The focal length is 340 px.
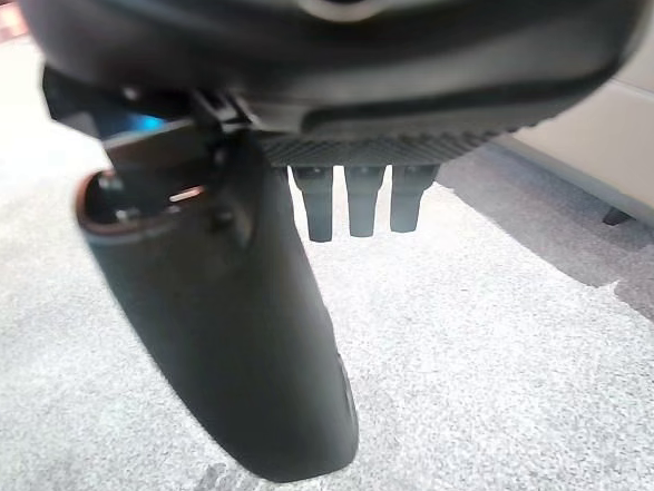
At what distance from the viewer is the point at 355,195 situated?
0.118 metres

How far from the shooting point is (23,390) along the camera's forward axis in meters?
0.491

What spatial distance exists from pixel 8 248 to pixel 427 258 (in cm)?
86.8

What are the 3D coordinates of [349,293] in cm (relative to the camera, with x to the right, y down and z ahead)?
(3.7, 7.8, 53.9)

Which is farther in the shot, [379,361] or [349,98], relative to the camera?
[379,361]

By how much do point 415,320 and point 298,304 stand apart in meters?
0.448

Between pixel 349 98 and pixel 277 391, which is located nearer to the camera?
pixel 349 98

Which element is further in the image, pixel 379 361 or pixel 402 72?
pixel 379 361

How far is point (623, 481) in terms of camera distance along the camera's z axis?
322 millimetres

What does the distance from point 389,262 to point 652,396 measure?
0.369m

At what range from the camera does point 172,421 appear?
0.438 meters

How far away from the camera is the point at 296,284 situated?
72 millimetres

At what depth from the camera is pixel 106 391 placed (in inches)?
18.81

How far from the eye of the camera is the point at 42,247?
28.35 inches

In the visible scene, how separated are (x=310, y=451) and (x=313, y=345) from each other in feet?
0.099

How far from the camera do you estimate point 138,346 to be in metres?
0.527

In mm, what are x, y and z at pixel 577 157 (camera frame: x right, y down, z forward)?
(399, -139, 532)
